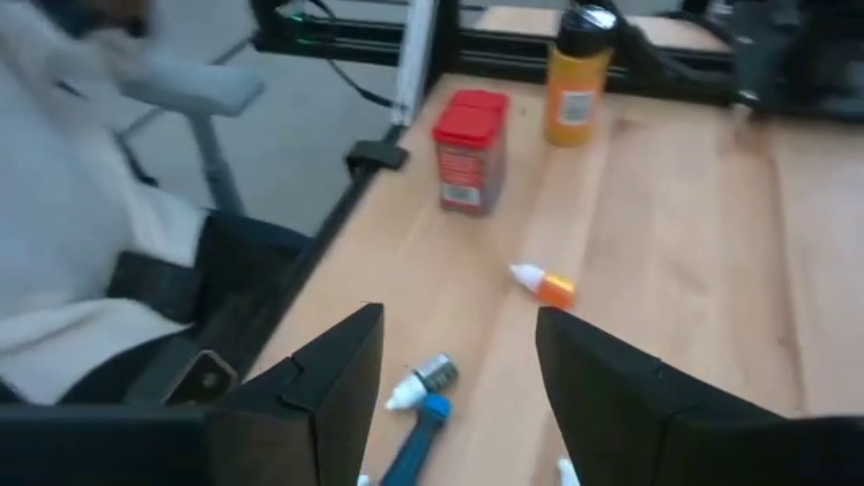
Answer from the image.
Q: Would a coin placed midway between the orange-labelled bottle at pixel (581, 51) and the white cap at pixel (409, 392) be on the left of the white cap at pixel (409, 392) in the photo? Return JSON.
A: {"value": "no"}
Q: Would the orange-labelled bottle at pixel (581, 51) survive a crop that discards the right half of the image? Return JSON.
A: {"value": "no"}
